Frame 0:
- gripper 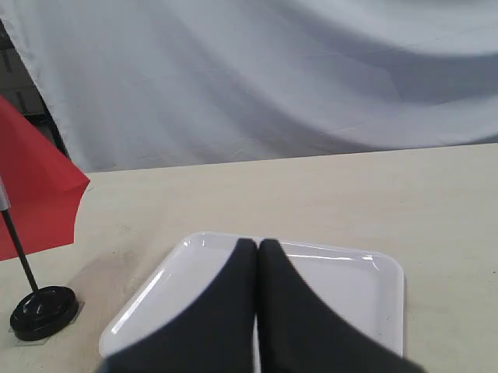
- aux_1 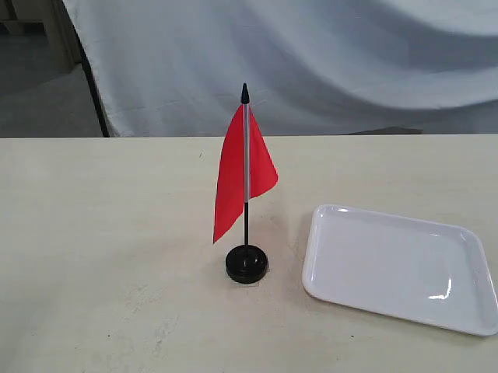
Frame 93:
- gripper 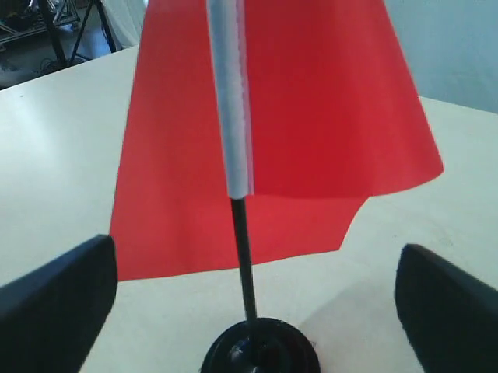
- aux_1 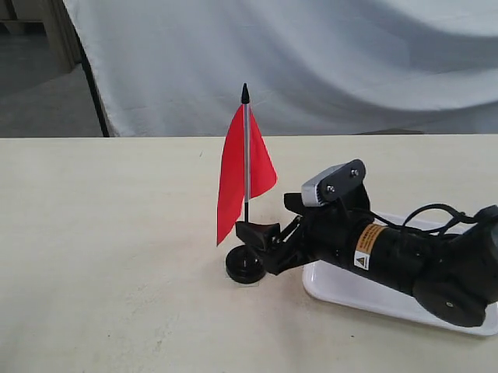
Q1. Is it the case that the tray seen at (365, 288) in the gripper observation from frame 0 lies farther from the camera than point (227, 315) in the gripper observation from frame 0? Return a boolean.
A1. true

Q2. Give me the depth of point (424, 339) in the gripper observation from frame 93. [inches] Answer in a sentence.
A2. The range from the camera to point (424, 339) in the gripper observation from frame 93 is 2.6 inches.

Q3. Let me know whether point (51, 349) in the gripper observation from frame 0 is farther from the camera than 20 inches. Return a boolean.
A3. false

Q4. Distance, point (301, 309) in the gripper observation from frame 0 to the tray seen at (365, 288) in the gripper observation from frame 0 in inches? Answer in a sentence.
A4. The vector from point (301, 309) in the gripper observation from frame 0 to the tray seen at (365, 288) in the gripper observation from frame 0 has a length of 13.3 inches.

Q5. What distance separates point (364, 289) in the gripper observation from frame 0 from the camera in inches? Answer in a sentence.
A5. The distance from the camera to point (364, 289) in the gripper observation from frame 0 is 15.1 inches.

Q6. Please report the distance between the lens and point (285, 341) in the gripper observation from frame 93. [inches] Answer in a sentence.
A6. The photo places point (285, 341) in the gripper observation from frame 93 at a depth of 8.0 inches.

